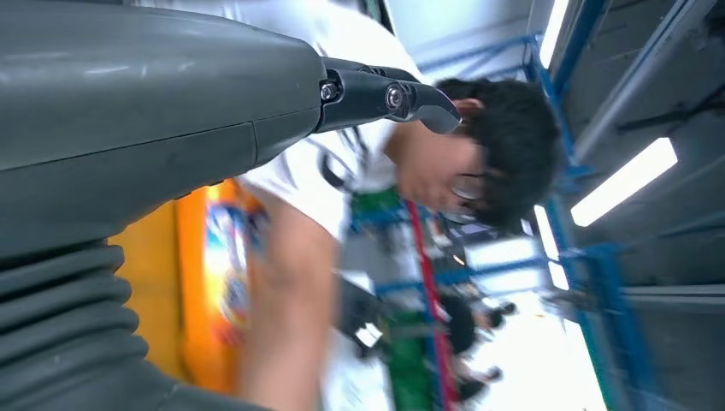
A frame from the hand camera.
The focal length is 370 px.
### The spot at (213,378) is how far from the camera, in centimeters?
42.1

